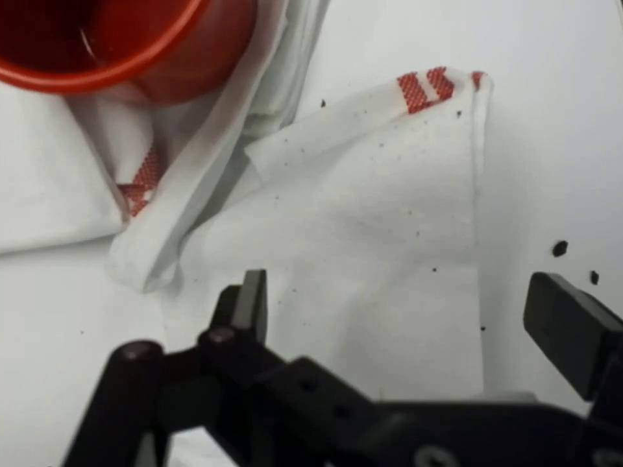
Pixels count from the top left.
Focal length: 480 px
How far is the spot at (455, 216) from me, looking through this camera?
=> 7.7 inches
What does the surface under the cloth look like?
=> Flat, plain and white
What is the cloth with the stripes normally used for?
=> Drying dishes or wiping up
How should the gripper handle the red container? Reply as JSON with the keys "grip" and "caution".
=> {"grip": "hold it gently by the rim or sides", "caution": "keep it upright and avoid catching the cloth beside it"}
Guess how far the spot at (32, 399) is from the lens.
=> 9.9 inches
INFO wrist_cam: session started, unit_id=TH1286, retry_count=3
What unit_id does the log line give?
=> TH1286
